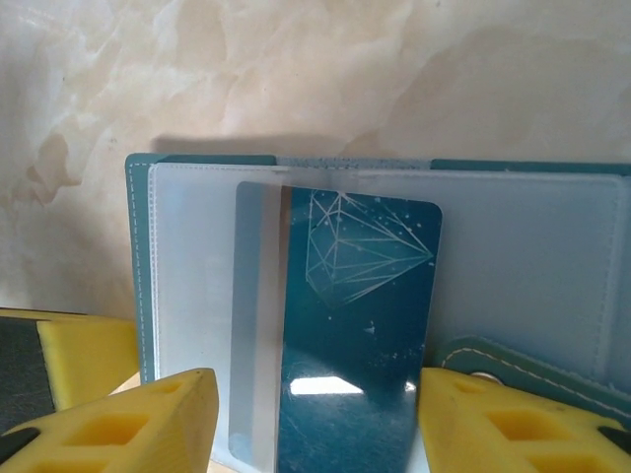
If the grey card strip near (256, 325) is handed over to where the blue credit card near (360, 296) sits, which way does it travel in the image, left or right? right
Seen from the camera, which direction should I sweep my arm to get from the grey card strip near (256, 325) over to the blue credit card near (360, 296): left or right? right
